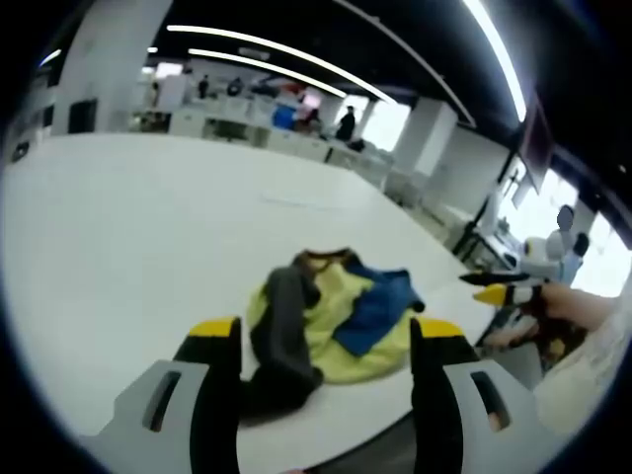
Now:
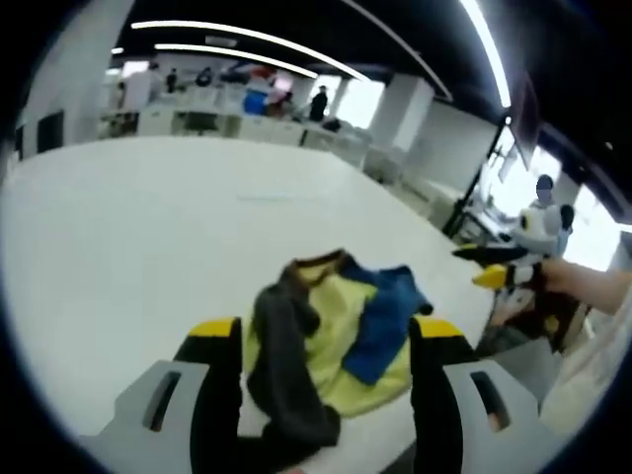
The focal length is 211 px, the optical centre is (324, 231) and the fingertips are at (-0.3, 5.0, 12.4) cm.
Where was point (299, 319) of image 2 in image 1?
[304, 292]
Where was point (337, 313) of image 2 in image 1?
[334, 291]
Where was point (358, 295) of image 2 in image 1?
[357, 284]
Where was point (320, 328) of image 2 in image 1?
[320, 302]
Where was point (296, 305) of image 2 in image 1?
[303, 281]
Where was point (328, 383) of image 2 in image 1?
[320, 347]
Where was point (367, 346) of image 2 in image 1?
[359, 324]
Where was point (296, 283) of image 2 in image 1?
[305, 267]
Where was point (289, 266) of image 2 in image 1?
[301, 254]
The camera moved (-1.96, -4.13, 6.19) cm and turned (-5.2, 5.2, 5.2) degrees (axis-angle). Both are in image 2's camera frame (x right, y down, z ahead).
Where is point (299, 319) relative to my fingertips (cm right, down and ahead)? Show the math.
Match in image 1: (304, 292)
Lens distortion: too large to triangulate
Depth ≈ 22.3 cm
Right of the camera ≈ -2.8 cm
Down from the camera ≈ 10.0 cm
From the fingertips = (right, down, depth) - fingertips = (-2.8, 10.0, 22.3) - (-0.3, 5.0, 12.4) = (-2.5, 5.0, 9.9) cm
Between the fingers? no
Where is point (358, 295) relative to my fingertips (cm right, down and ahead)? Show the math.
Match in image 1: (357, 284)
Lens distortion: small
Without the rotation = (357, 284) rotated by (5.2, -5.2, -5.2) degrees = (341, 261)
Shift in y = 261 - 295 = -34 px
Pixels from centre = 261 - 231 = 30 px
Depth = (focal length · move down - pixels from centre · move ahead) / shift = (211 · (-4.13) - 30 · 6.19) / (-34) = (-871.43 - 185.7) / (-34) = -1057.13 / (-34) = 31.1 cm
Right of the camera ≈ 5.4 cm
Down from the camera ≈ 9.9 cm
From the fingertips = (right, down, depth) - fingertips = (5.4, 9.9, 31.1) - (-0.3, 5.0, 12.4) = (5.7, 4.9, 18.7) cm
Between the fingers? no
